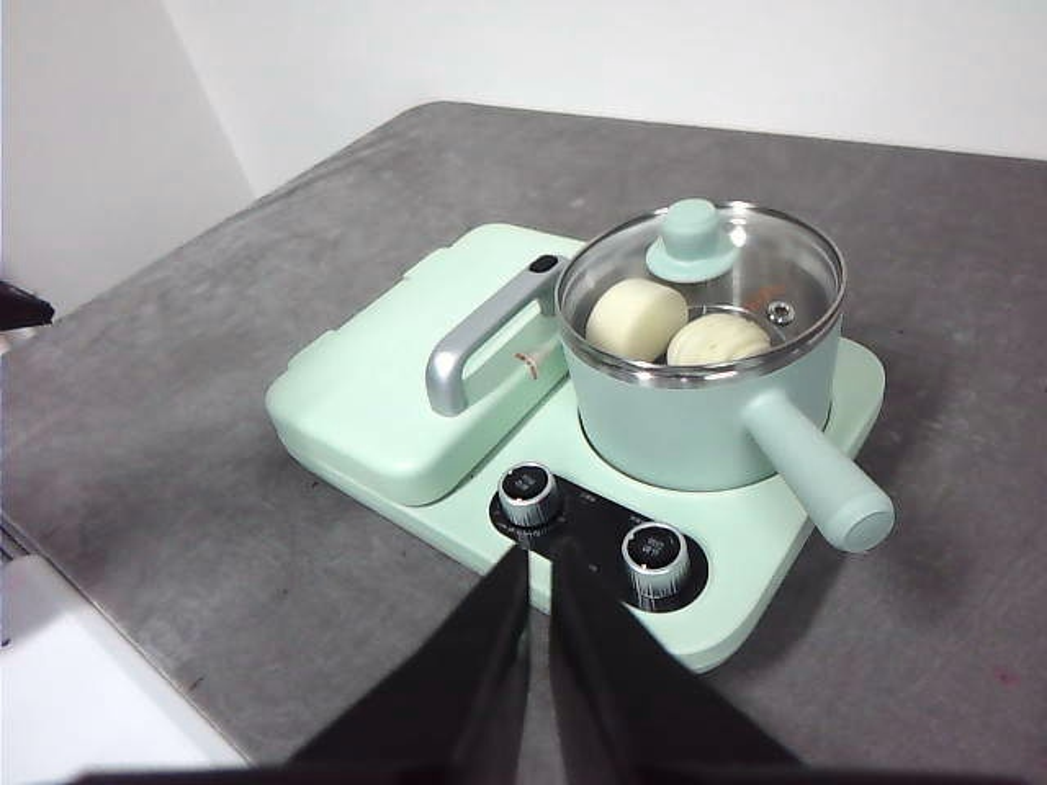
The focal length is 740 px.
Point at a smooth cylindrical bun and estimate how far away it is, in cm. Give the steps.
Location: (717, 336)
Endpoints: (670, 344), (763, 331)
Size in pixels = sqrt((763 - 670)^2 + (344 - 331)^2) = 94 px
True size: about 5.1 cm
Distance from the camera = focal length * true size / size in pixels = 740 * 5.1 / 94 = 40.1 cm
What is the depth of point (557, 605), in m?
0.107
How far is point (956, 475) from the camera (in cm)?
45.4
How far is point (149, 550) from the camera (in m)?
0.545
